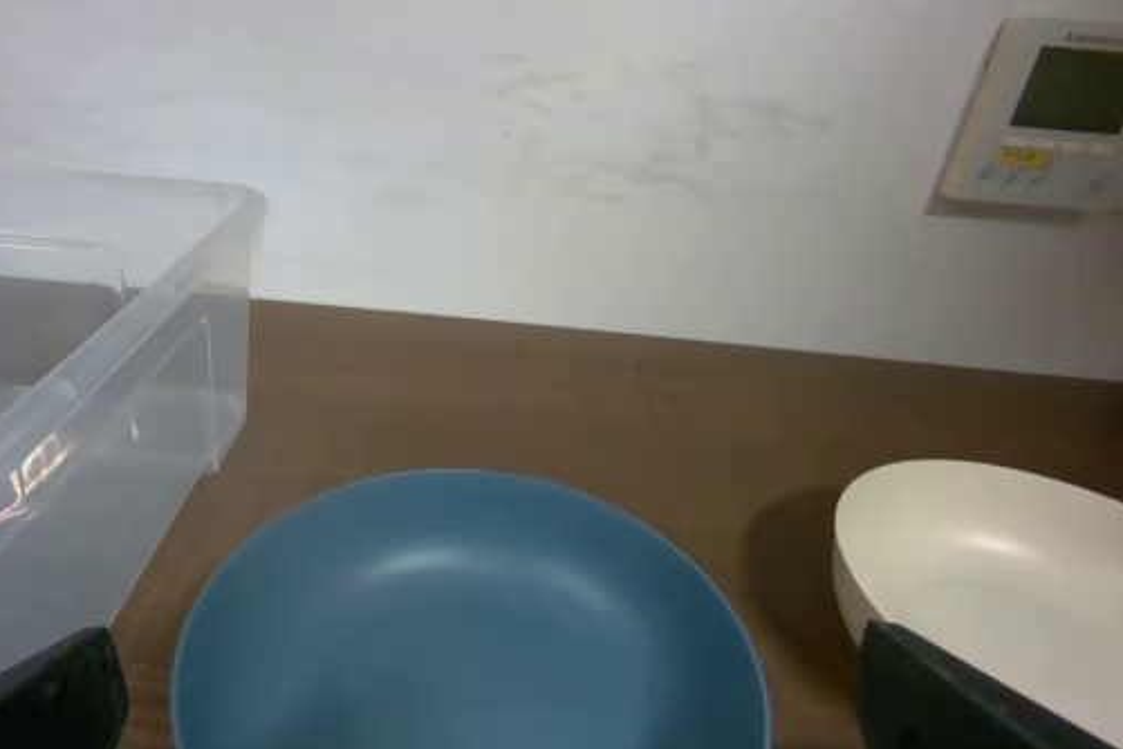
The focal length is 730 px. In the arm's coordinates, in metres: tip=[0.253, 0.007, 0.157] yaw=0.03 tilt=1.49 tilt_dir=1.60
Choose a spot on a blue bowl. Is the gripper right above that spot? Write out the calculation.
Blue bowl: pixel (469, 651)
Where the gripper would land: below the image
Offset right in the image: about 0.011 m
Offset up in the image: about 0.155 m
Image right, in the arm's axes = (cos(yaw), sin(yaw)) = (cos(0.03), sin(0.03)) = (1.000, 0.030)
Image up, in the arm's axes = (-sin(yaw), cos(yaw)) = (-0.030, 1.000)
Move = offset right * image right + offset up * image up = 0.011 * (1.000, 0.030) + 0.155 * (-0.030, 1.000) = (0.006, 0.155) m
Goal = tip + move = (0.253, 0.007) + (0.006, 0.155) = (0.259, 0.162) m
Length of the move = sqrt(0.006^2 + 0.155^2) = 0.155 m
Lined up (within 0.02 m)? 0.155 >= 0.02, so no
